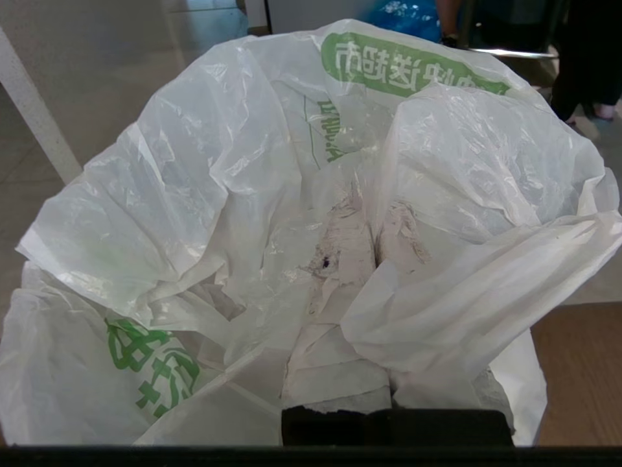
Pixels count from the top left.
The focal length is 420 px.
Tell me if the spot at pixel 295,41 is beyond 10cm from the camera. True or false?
True

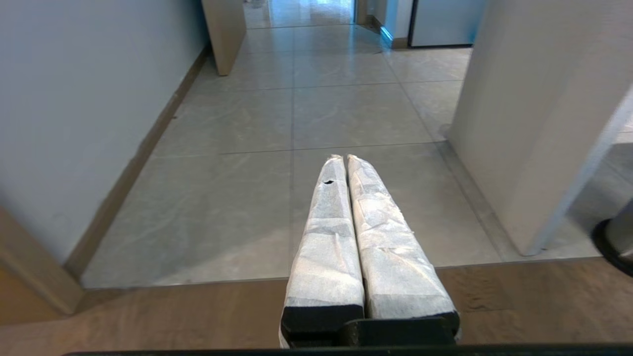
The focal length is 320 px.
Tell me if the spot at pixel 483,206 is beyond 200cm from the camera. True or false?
False

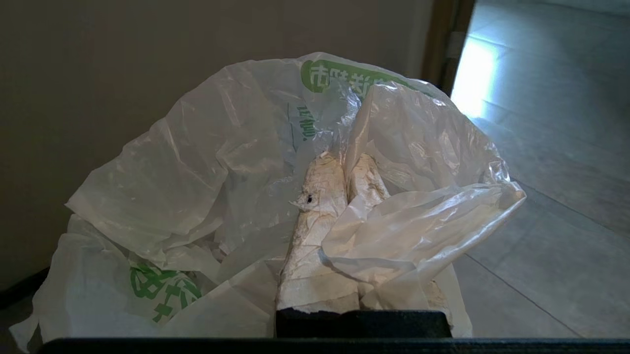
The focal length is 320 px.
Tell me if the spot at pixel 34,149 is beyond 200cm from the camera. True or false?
False

